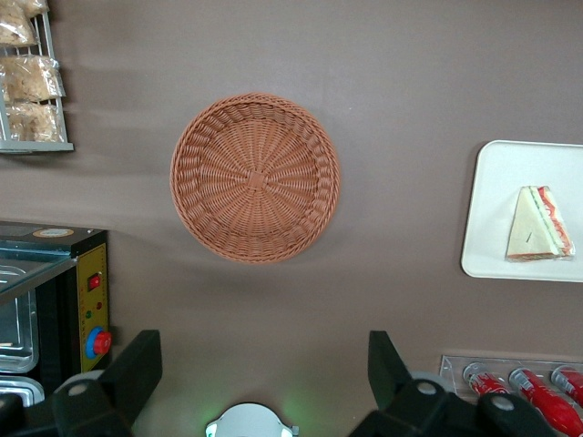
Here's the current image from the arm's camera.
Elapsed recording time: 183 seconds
<question>What's the depth of the spot at 477,405 in this frame?</question>
<answer>~3.9 inches.</answer>
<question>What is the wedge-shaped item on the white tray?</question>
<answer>It is a wrapped sandwich.</answer>
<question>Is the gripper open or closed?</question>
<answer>It is open</answer>
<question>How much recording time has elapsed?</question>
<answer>The elapsed recording time is 183 seconds.</answer>
<question>Say how far the spot at 445,107 is from the round reddish-brown wicker basket at 255,177.</question>
<answer>~14.4 inches.</answer>
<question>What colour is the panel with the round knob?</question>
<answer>Yellow</answer>
<question>depth of the round reddish-brown wicker basket at 255,177</question>
<answer>~25.5 inches.</answer>
